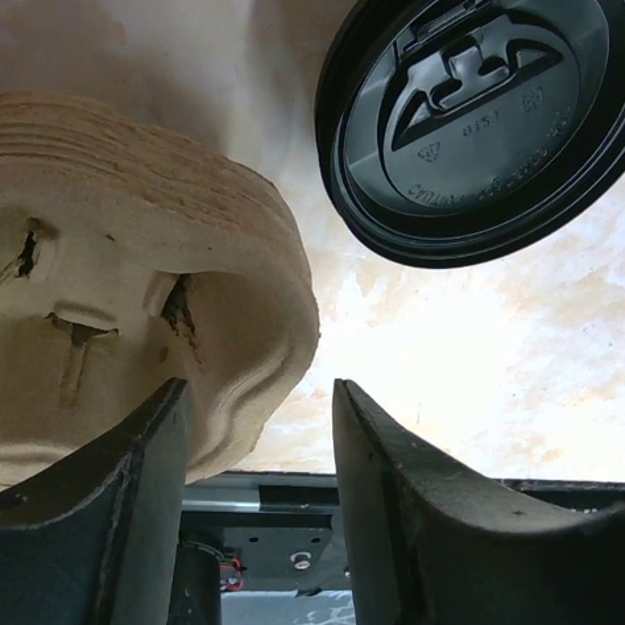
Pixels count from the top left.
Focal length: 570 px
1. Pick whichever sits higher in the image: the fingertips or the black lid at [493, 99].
The black lid at [493, 99] is higher in the image.
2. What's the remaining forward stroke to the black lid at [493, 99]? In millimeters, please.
Approx. 66 mm.
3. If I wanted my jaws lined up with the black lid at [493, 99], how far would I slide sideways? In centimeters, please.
Around 6.5 cm right.
